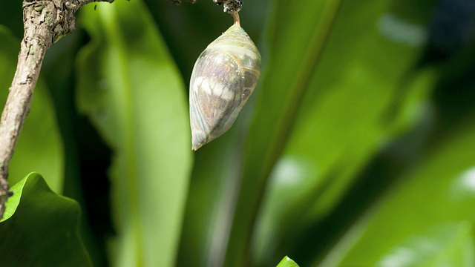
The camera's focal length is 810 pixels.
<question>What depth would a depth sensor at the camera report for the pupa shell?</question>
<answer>18.1cm</answer>
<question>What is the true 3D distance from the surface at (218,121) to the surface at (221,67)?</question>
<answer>1.2cm</answer>
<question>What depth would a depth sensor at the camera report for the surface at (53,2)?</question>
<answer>16.6cm</answer>
